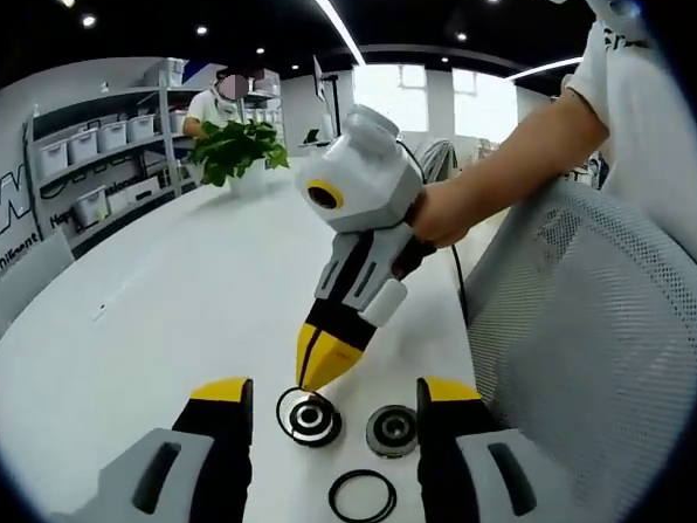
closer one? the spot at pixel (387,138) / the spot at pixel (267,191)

Looks like the spot at pixel (387,138).

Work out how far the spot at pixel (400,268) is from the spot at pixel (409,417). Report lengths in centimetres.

About 11.1 cm, straight-line.

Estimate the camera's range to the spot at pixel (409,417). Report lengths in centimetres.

15.3 cm.

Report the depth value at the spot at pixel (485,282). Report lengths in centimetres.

About 27.2 cm.

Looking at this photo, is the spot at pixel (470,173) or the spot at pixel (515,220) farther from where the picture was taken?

The spot at pixel (515,220) is the farther one.

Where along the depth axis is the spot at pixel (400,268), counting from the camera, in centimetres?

Looks like 16.5 cm.

